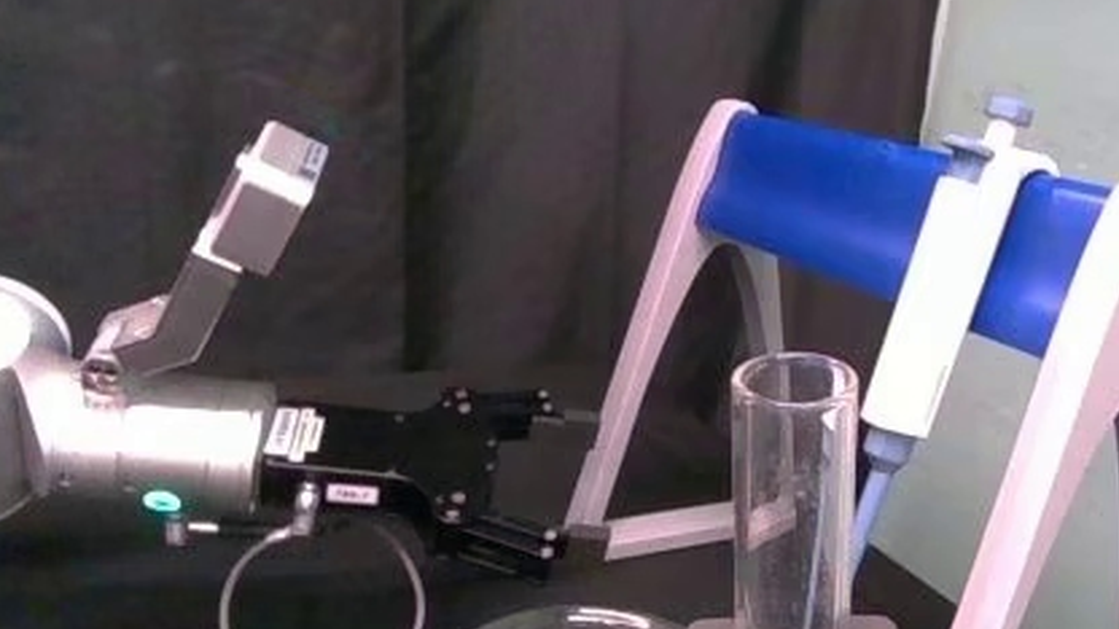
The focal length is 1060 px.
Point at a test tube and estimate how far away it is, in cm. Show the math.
Pixel: (778, 581)
Edges: (735, 610), (848, 610)
Size in the image = 848 - 735 = 113 px
True size ~ 1.5 cm
Depth = focal length * true size / size in the image = 1060 * 1.5 / 113 = 14.1 cm
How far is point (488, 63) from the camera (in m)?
0.87
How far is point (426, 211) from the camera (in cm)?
88.5
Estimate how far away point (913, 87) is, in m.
1.01
